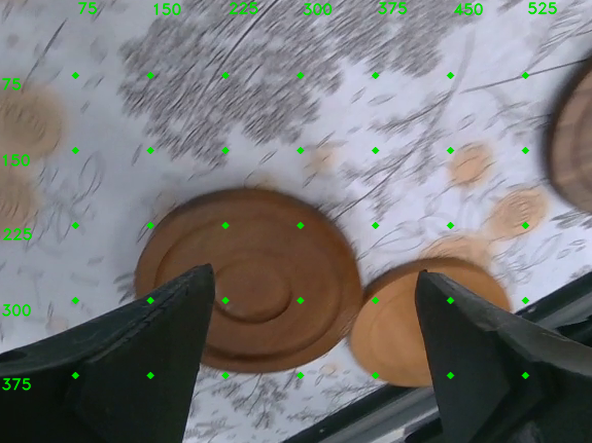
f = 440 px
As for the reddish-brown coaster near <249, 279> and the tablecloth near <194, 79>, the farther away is the reddish-brown coaster.
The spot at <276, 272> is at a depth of 21.5 cm.
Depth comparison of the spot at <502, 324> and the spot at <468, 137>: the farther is the spot at <468, 137>.
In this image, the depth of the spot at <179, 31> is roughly 16.6 cm.
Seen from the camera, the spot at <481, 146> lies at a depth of 19.1 cm.
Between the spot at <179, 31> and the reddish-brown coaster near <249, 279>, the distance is 11.3 cm.
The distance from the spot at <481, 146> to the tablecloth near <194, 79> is 12.4 cm.
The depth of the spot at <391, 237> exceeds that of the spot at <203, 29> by 4.9 cm.
